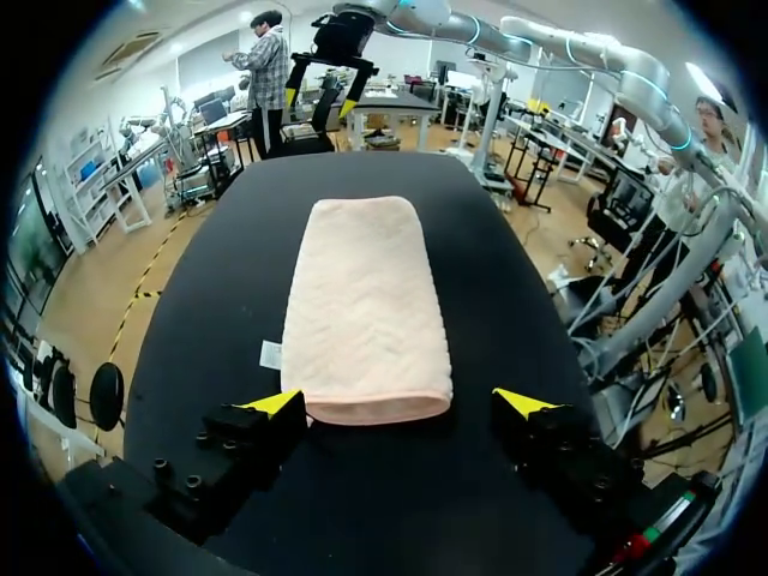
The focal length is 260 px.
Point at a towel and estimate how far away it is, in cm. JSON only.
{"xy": [366, 357], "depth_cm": 24.1}
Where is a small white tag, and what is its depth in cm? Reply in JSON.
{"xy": [270, 359], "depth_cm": 24.6}
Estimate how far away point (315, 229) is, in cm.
35.9
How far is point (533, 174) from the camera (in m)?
1.79
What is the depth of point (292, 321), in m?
0.26
